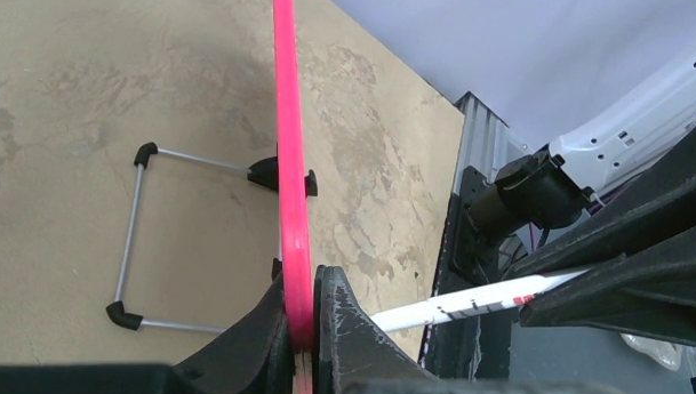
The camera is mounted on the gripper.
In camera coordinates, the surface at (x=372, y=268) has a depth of 50.8 cm.
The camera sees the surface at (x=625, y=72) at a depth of 75.7 cm.
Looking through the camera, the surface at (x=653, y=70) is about 74.4 cm away.
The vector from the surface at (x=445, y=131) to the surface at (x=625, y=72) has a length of 29.6 cm.
